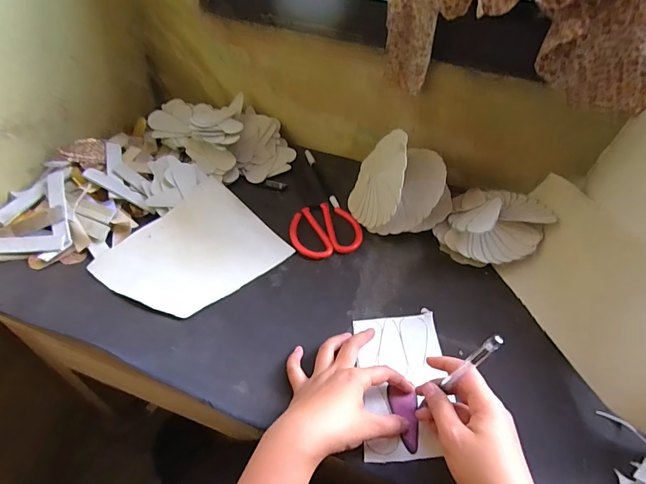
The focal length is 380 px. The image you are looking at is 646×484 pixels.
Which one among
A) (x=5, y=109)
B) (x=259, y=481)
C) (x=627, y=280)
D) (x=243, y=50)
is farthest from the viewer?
(x=243, y=50)

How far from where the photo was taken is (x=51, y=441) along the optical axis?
69.4cm

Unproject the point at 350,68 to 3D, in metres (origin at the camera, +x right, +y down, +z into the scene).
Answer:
(0.040, -0.259, 0.570)

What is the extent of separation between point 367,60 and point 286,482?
1.726 ft

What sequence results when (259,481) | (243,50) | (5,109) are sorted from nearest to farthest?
(259,481) → (5,109) → (243,50)

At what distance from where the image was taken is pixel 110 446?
0.775 metres

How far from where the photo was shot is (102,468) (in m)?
0.767

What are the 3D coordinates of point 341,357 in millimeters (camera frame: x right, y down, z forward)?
(19, 119, 392)

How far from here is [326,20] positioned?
54.0cm

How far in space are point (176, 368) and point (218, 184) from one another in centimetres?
26.8

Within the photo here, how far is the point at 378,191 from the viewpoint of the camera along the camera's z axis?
0.514m

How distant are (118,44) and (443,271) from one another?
2.003ft

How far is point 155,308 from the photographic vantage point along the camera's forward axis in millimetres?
424

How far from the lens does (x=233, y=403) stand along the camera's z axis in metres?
0.379

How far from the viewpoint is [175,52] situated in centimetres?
64.3

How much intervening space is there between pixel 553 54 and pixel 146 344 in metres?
0.580

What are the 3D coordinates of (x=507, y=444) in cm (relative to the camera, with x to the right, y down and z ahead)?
(14.5, 15.9, 30.1)

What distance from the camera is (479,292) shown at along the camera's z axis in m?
0.503

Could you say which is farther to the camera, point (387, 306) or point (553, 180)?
point (553, 180)

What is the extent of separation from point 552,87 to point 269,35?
0.402m

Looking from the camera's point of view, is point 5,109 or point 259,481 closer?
point 259,481

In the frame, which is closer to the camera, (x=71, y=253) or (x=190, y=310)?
(x=190, y=310)

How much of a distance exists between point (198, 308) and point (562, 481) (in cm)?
39.9
